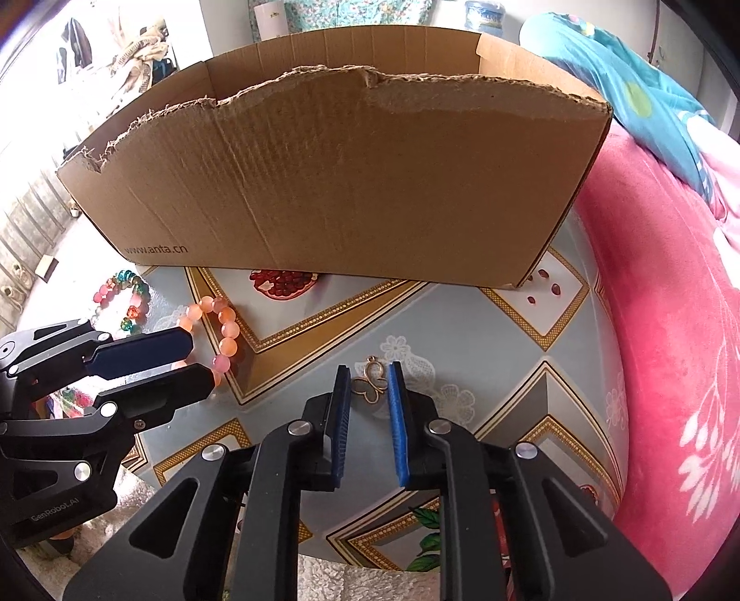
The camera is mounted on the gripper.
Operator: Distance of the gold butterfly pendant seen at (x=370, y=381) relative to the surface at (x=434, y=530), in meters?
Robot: 0.078 m
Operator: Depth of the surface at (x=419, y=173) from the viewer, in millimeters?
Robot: 93 mm
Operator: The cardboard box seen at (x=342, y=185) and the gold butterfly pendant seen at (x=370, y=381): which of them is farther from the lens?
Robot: the gold butterfly pendant
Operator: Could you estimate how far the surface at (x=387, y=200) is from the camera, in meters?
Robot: 0.107 m
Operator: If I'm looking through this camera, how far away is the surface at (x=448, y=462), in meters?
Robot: 0.065 m
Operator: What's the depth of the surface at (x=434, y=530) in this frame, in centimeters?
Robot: 9.2 cm
